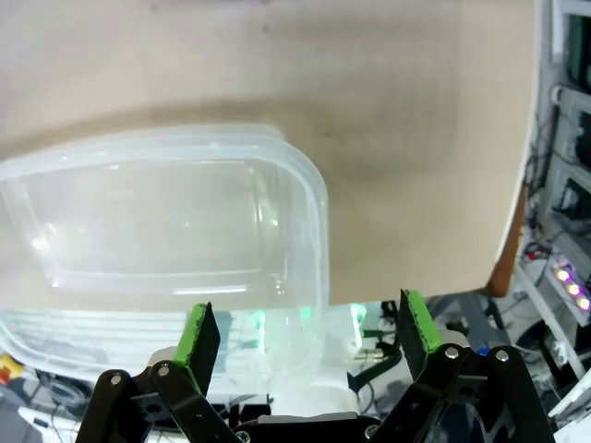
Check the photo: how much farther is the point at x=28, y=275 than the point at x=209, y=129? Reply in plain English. The point at x=28, y=275 sits deeper in the scene than the point at x=209, y=129, by 7.7 cm.
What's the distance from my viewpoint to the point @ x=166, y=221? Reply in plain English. The distance from the camera to the point @ x=166, y=221 is 27.6 cm.
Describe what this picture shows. A black gripper with green-lined fingers points toward a tan tabletop with a clear plastic container at its edge, with cables and equipment in the background.
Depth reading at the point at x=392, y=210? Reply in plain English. By my estimate, the point at x=392, y=210 is 27.7 cm from the camera.
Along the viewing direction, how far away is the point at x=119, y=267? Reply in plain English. The scene depth at the point at x=119, y=267 is 30.4 cm.
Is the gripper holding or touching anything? The gripper is open and does not appear to be holding anything.
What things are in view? Clear plastic container, tan tabletop, gripper fingers, cables, equipment
